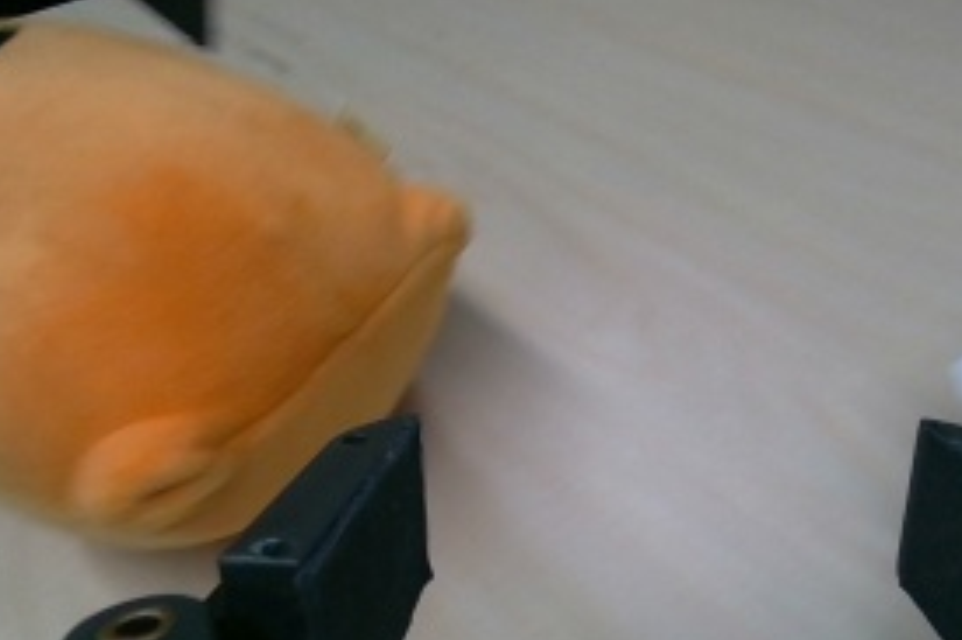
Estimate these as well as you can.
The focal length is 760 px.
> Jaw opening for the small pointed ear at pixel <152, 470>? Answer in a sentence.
The small pointed ear at pixel <152, 470> is approximately 2.8 cm in width.
